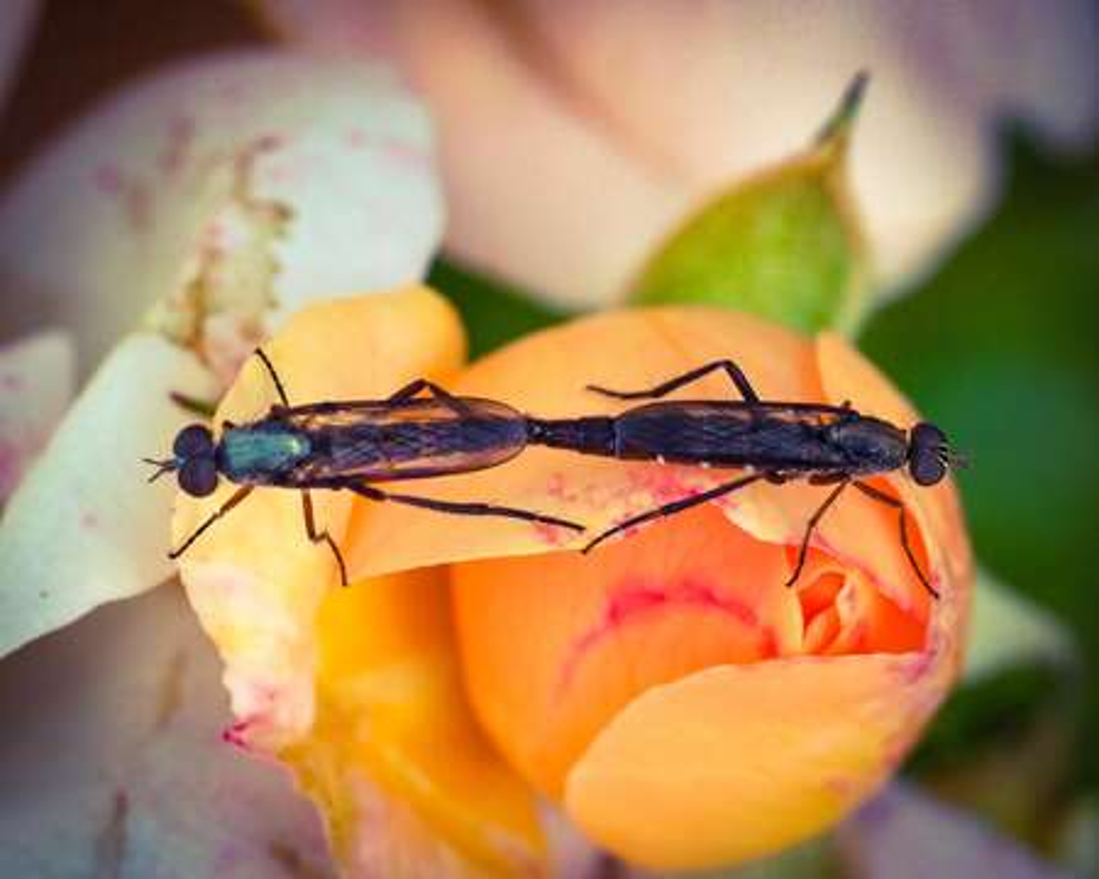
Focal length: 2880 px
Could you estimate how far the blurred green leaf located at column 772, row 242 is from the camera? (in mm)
80mm or so.
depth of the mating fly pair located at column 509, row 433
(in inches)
Somewhere near 2.7in.
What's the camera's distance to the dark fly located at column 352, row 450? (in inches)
Looks like 2.8in.
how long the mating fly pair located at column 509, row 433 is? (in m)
0.020m or so.
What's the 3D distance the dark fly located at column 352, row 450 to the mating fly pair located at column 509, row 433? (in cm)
0.4cm
